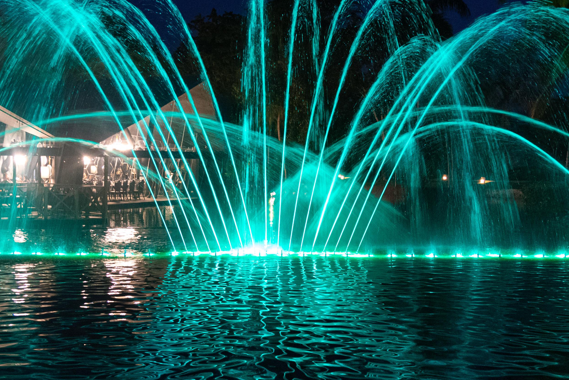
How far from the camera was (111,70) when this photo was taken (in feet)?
67.5

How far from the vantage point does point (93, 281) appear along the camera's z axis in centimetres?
1483

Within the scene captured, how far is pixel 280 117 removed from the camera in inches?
1429

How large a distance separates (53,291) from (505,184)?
1394 inches

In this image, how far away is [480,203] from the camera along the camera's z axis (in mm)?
44936

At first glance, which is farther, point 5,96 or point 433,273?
point 5,96

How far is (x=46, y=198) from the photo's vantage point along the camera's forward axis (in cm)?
3245

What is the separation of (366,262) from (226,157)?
766 inches

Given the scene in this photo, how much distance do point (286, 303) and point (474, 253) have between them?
33.3ft

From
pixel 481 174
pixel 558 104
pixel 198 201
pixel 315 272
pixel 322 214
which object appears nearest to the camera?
pixel 315 272

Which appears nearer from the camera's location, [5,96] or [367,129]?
[367,129]

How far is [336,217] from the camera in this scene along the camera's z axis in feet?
94.9

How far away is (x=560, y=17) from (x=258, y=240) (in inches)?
658

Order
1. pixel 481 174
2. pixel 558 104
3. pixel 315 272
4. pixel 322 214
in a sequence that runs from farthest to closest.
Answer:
1. pixel 481 174
2. pixel 558 104
3. pixel 322 214
4. pixel 315 272

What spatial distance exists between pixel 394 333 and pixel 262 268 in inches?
293

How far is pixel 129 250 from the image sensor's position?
2120 centimetres

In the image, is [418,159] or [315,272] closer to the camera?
[315,272]

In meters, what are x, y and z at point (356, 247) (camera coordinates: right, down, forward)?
(2.11, 1.68, 23.49)

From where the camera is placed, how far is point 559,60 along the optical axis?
115 feet

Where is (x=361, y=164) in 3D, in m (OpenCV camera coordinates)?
(2.38, -0.78, 24.96)

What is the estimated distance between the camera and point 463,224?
3453cm

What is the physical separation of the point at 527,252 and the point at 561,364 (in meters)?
13.7

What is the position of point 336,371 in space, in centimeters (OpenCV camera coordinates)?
(52, 184, 811)
